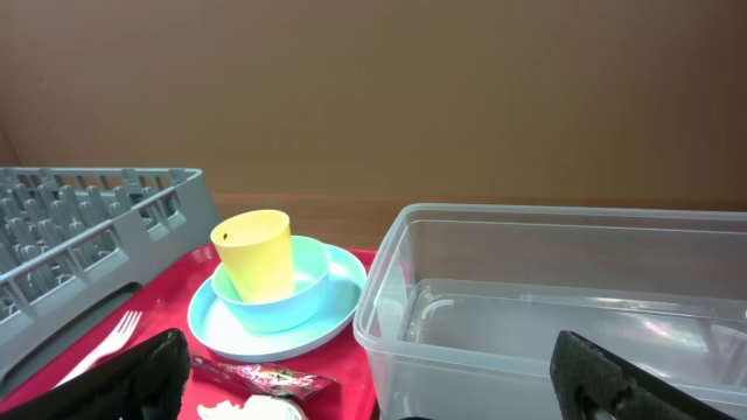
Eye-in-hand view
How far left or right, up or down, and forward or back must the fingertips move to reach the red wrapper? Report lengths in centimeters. 8.3 to the left, 17.4 down, 14.2 forward
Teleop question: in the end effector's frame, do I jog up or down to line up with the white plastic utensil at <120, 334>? down
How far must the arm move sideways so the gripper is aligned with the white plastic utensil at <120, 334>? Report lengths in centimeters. 24.9 to the left
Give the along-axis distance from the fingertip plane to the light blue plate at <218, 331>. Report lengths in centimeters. 20.3
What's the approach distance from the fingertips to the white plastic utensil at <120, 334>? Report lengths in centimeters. 21.3
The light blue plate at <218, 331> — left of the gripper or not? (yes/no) yes
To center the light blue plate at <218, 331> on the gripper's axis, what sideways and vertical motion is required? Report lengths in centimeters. 14.4 to the left, 18.3 down
